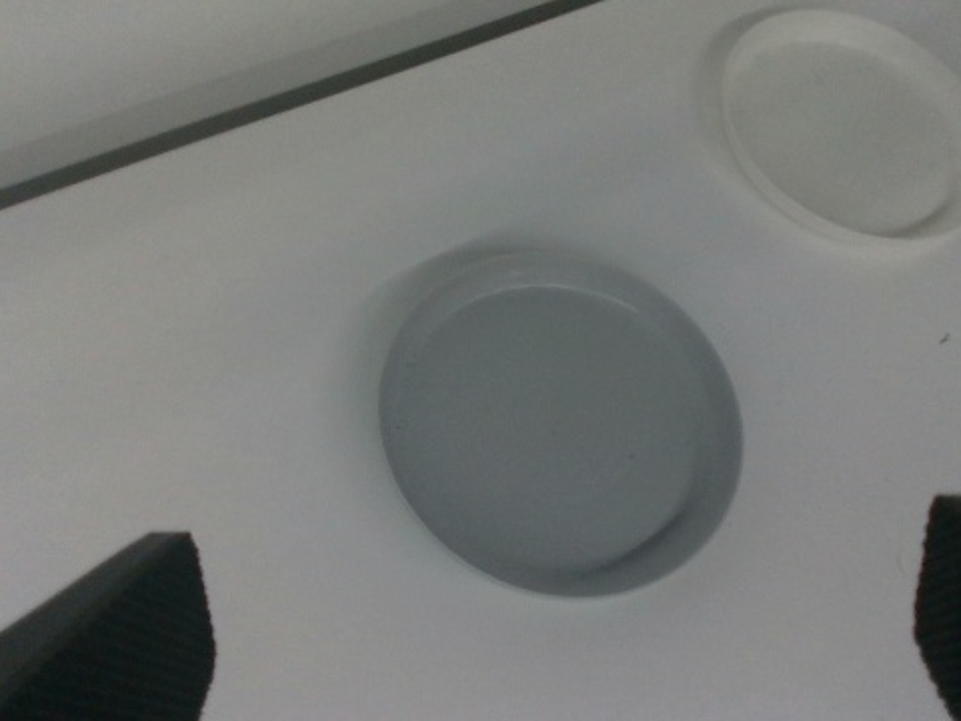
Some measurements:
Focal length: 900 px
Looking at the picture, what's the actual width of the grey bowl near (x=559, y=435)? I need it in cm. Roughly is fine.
The grey bowl near (x=559, y=435) is roughly 19 cm across.
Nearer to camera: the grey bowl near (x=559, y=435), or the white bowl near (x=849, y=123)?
Comparing how far the grey bowl near (x=559, y=435) and the white bowl near (x=849, y=123) are from the camera, the nearer is the grey bowl.
